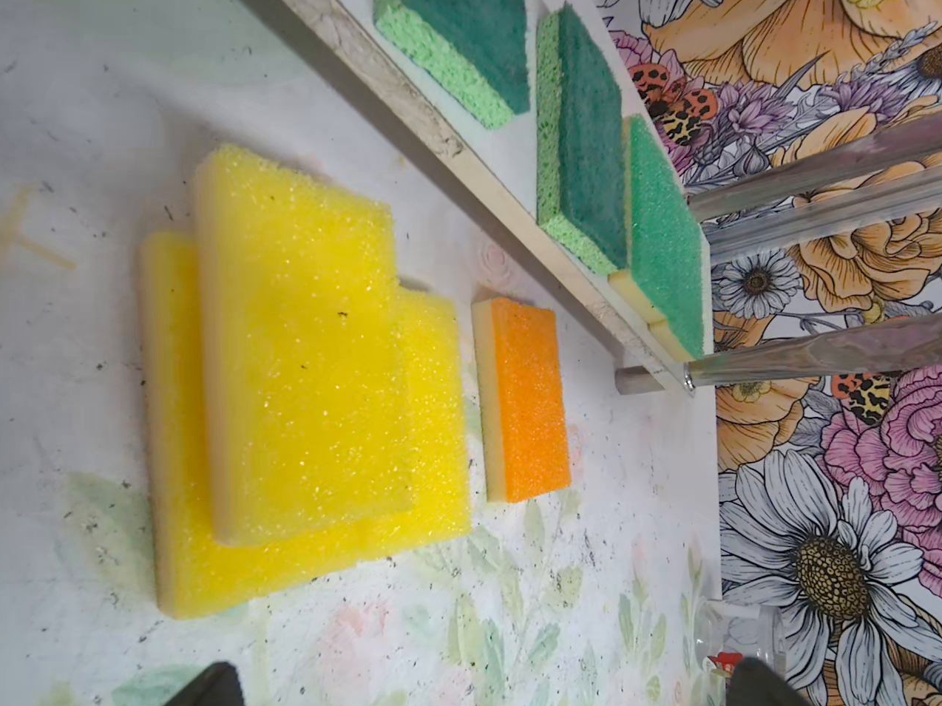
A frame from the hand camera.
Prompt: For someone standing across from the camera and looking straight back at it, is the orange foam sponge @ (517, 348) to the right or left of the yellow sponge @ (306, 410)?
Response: left

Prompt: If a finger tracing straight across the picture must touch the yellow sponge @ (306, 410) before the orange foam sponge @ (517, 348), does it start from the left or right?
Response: left

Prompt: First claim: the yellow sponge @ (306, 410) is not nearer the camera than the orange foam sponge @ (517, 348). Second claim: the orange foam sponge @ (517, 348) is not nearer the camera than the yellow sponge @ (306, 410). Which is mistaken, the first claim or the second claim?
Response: the first claim

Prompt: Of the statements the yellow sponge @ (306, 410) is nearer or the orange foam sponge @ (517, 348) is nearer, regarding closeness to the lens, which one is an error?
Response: the orange foam sponge is nearer

